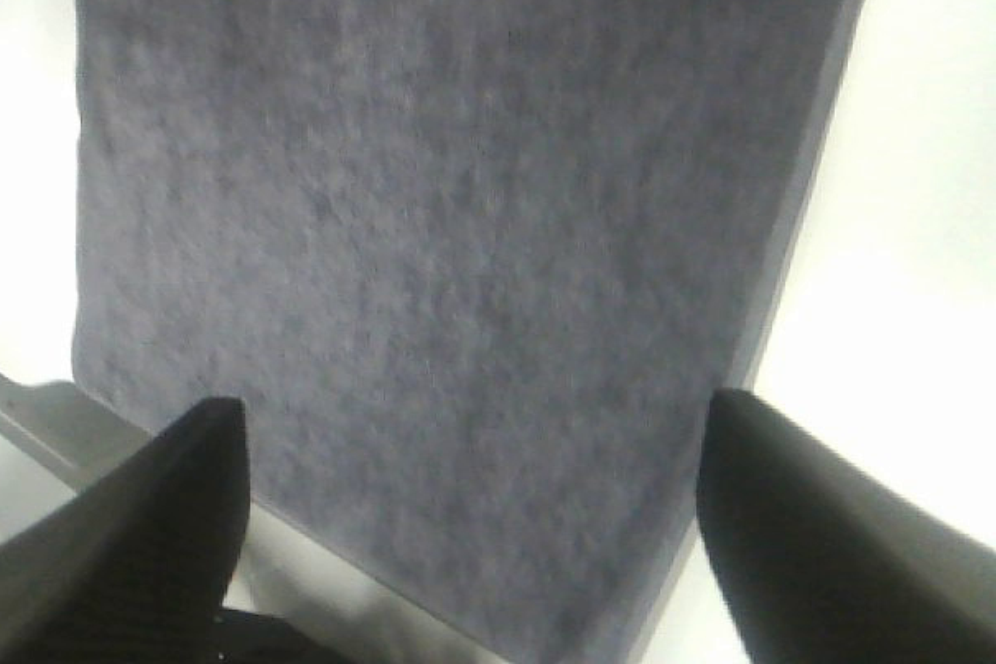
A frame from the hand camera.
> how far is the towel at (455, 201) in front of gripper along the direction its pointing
Ignoring sideways offset, the towel at (455, 201) is ahead of the fingertips along the gripper's pointing direction by 16.7 centimetres.
